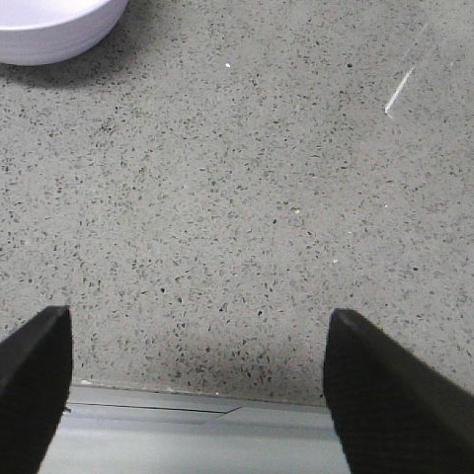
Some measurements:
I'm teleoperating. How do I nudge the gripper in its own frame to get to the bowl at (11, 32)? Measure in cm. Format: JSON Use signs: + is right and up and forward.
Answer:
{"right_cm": -9.3, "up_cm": 7.1, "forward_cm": 16.3}
